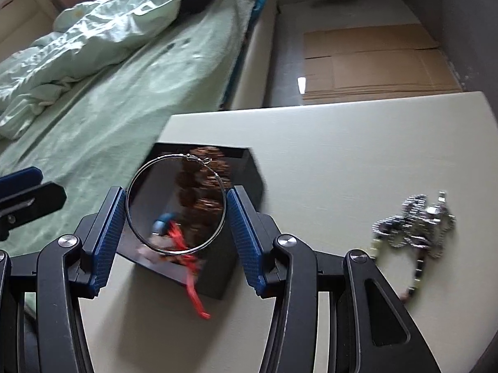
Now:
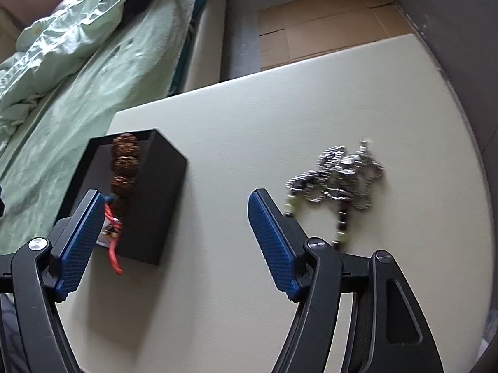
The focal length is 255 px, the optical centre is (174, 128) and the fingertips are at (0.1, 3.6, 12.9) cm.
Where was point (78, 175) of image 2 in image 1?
[134, 183]
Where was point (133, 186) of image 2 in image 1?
[222, 213]
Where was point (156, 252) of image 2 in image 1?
[223, 286]
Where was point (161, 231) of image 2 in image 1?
[232, 263]
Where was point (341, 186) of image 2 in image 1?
[423, 235]
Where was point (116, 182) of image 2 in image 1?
[205, 207]
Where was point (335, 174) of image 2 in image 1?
[420, 222]
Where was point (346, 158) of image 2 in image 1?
[430, 208]
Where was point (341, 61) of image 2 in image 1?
[418, 108]
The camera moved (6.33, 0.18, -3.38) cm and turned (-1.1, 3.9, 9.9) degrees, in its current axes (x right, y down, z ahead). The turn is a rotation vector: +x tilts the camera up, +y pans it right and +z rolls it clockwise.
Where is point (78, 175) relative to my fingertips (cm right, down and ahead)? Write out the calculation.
Same point in image 1: (134, 183)
Lens distortion: too large to triangulate
Depth ≈ 26.4 cm
Right of the camera ≈ -10.7 cm
Down from the camera ≈ 5.2 cm
Offset = (right, down, depth) - fingertips = (-10.7, 5.2, 26.4) - (0.1, 3.6, 12.9) = (-10.8, 1.6, 13.5) cm
Is that point where the fingertips would close? no
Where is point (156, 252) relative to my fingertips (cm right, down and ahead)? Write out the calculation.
Same point in image 1: (223, 286)
Lens distortion: too large to triangulate
Depth ≈ 20.7 cm
Right of the camera ≈ -1.6 cm
Down from the camera ≈ 11.1 cm
Offset = (right, down, depth) - fingertips = (-1.6, 11.1, 20.7) - (0.1, 3.6, 12.9) = (-1.7, 7.5, 7.8) cm
Is that point where the fingertips would close? no
